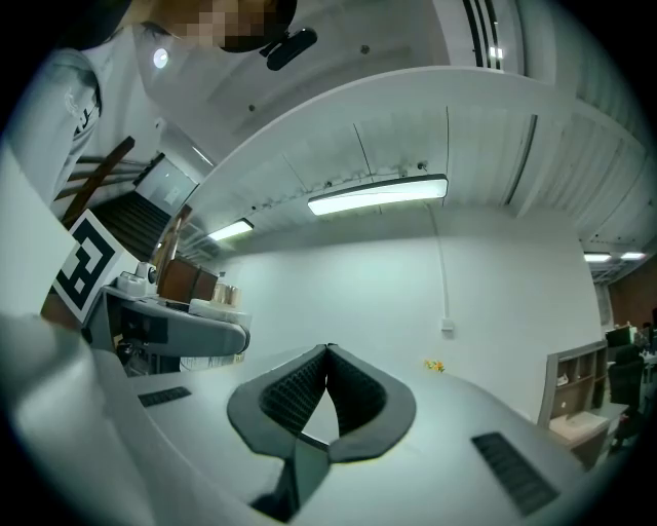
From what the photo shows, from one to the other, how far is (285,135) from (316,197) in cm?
54.4

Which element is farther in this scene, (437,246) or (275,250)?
(275,250)

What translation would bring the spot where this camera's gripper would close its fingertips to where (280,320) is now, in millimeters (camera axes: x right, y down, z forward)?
(-535, 581, 1521)

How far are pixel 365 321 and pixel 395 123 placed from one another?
155.9 cm

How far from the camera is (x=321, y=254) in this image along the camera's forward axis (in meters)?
1.782

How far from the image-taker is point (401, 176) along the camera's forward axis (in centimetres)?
122.6

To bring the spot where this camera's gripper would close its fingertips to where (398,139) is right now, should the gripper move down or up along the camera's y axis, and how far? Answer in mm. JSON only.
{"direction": "up", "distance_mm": 992}

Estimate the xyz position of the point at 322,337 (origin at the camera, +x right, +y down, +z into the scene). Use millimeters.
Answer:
(-62, 689, 1355)

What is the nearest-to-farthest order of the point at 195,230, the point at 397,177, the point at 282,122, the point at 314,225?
the point at 282,122 < the point at 397,177 < the point at 314,225 < the point at 195,230

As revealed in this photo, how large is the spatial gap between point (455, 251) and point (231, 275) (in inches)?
122.20

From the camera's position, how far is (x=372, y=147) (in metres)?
1.047

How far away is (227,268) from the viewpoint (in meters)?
2.583

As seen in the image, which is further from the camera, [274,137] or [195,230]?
[195,230]

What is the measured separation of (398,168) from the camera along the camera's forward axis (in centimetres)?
117.1

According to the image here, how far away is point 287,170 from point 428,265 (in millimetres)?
1576

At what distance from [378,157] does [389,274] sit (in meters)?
1.021

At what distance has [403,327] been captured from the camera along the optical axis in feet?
3.669

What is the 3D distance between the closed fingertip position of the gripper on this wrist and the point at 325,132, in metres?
1.261

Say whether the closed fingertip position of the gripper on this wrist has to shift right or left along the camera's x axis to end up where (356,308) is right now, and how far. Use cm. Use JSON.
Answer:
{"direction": "right", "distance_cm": 25.0}

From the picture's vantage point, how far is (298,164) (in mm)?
1281

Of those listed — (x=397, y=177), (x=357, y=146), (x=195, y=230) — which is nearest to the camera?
(x=357, y=146)

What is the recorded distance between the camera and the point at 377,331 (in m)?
1.191

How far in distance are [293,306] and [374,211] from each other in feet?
4.610

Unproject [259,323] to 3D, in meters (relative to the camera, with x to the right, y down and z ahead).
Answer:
(-0.858, 0.734, 1.734)

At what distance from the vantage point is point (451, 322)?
0.960m

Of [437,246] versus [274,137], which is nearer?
[274,137]

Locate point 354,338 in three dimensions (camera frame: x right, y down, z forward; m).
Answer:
(0.214, 0.644, 1.239)
